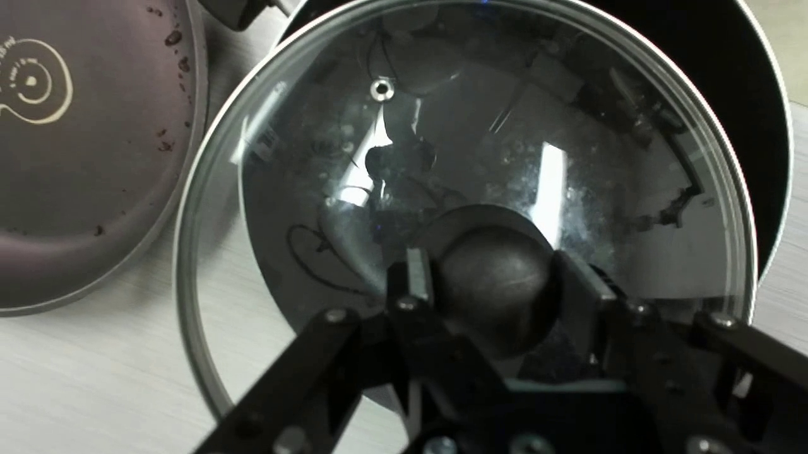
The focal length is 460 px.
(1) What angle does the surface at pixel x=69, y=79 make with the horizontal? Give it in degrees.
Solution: 1 degree
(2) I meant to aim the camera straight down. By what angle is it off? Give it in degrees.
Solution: 9 degrees
